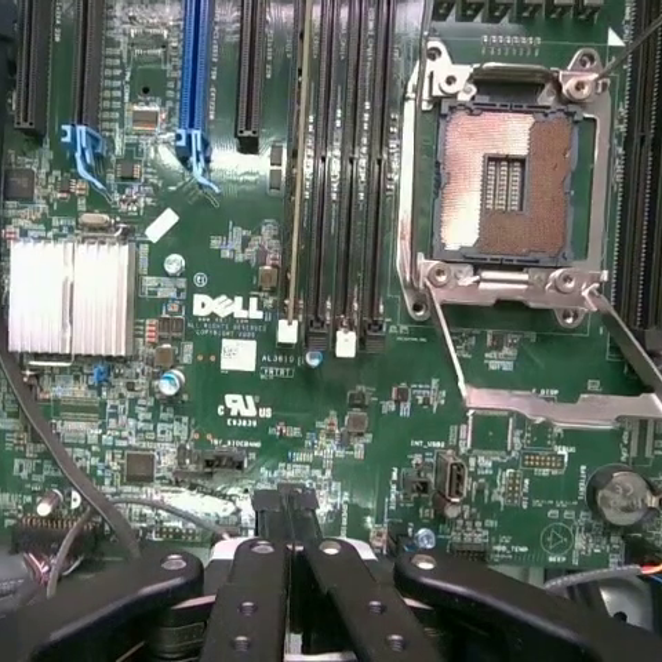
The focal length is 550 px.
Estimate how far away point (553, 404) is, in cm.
14.9
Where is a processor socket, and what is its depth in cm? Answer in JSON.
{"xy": [505, 157], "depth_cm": 19.9}
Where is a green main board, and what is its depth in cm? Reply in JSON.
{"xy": [524, 509], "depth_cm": 20.5}
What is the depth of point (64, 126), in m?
0.190
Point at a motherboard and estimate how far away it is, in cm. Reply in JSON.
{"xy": [312, 233], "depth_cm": 20.0}
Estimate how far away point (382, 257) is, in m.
0.202
